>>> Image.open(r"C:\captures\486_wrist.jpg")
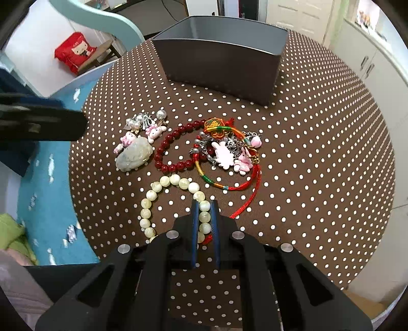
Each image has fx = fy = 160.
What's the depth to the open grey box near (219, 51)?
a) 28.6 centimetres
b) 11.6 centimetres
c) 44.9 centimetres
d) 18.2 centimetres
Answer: b
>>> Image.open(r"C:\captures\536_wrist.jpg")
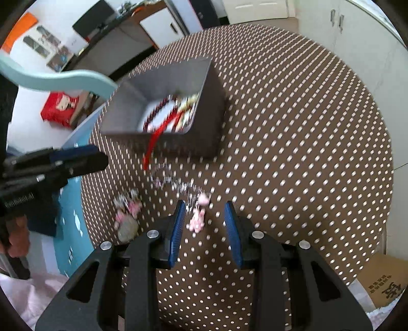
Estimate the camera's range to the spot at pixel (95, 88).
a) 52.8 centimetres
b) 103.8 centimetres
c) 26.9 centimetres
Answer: a
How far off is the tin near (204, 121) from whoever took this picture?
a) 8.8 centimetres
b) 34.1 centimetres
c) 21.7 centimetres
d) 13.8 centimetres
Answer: d
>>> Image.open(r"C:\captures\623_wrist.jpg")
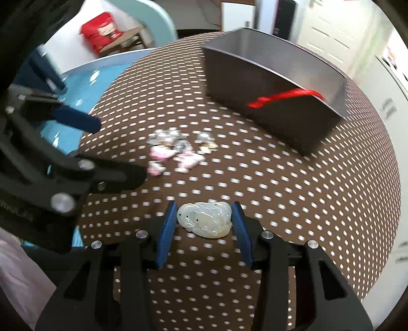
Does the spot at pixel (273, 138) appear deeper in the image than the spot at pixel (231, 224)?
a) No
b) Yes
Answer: b
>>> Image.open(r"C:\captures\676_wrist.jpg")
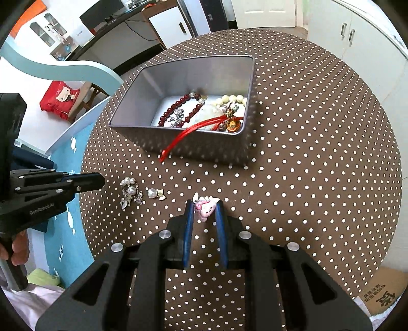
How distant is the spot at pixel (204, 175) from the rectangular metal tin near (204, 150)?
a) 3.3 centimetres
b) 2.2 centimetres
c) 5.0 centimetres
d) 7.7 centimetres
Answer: a
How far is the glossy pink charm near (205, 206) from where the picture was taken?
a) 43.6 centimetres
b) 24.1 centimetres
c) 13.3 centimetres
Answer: c
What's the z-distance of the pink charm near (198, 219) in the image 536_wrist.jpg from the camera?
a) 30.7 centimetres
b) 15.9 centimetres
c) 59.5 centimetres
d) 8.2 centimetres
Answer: b
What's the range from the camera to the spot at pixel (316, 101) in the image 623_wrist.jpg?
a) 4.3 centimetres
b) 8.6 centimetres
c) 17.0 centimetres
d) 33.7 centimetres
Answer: b
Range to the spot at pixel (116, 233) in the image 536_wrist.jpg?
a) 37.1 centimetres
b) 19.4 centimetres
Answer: b
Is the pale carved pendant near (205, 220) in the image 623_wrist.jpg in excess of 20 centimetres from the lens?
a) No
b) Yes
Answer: a
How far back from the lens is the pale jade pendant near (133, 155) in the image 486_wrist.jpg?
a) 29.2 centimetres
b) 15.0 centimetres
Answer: b
